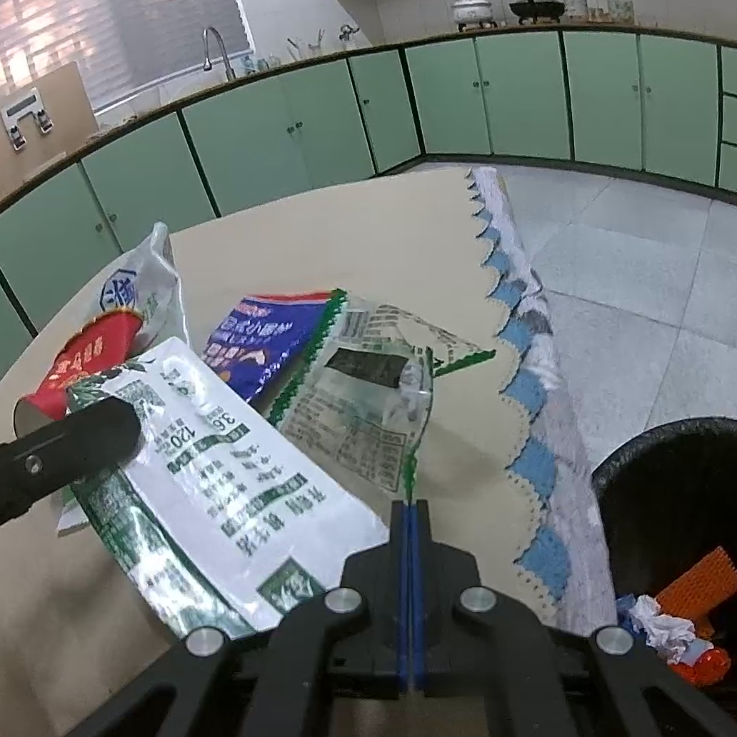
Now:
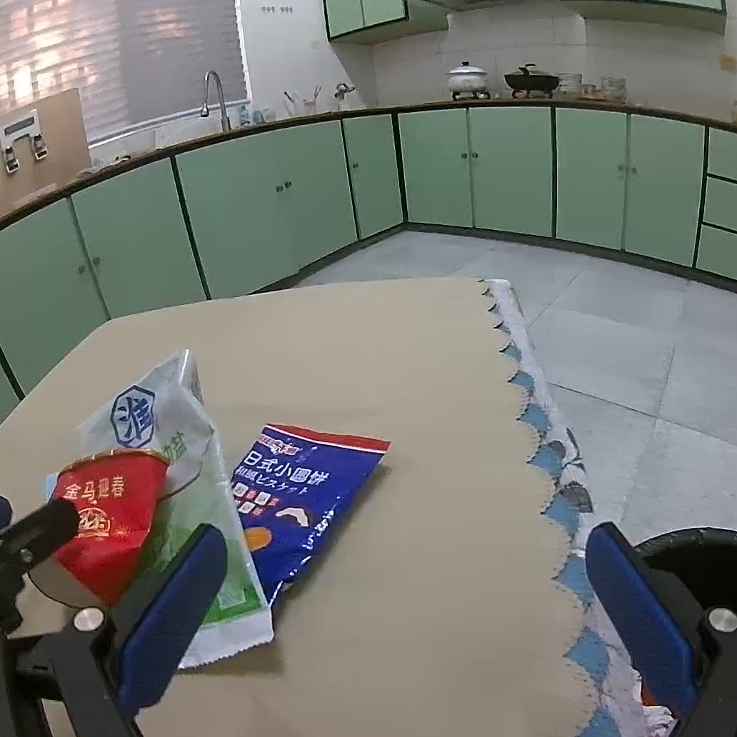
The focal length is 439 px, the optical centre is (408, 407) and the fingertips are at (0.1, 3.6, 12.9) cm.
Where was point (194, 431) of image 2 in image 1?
[163, 286]
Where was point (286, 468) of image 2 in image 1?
[257, 326]
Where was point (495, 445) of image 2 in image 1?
[457, 286]
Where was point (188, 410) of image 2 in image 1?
[159, 269]
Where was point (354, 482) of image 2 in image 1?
[312, 325]
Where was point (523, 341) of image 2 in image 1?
[498, 209]
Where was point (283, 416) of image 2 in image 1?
[263, 289]
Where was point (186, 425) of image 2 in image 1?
[157, 284]
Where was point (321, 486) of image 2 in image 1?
[284, 334]
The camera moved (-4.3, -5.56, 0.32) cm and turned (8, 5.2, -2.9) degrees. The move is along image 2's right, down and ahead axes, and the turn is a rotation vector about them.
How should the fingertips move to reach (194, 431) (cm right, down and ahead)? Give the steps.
In image 1: (163, 286)
Lens distortion: too large to triangulate
Depth ≈ 19.3 cm
Right of the camera ≈ -10.3 cm
Down from the camera ≈ 1.1 cm
Offset = (right, down, depth) - fingertips = (-10.3, 1.1, 19.3) - (0.1, 3.6, 12.9) = (-10.4, -2.5, 6.4) cm
Between the fingers? no
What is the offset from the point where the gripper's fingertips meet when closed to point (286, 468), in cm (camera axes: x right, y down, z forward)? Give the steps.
In image 1: (257, 326)
Lens distortion: too large to triangulate
Depth ≈ 24.6 cm
Right of the camera ≈ -7.1 cm
Down from the camera ≈ 3.5 cm
Offset = (right, down, depth) - fingertips = (-7.1, 3.5, 24.6) - (0.1, 3.6, 12.9) = (-7.2, -0.1, 11.7) cm
Between the fingers? no
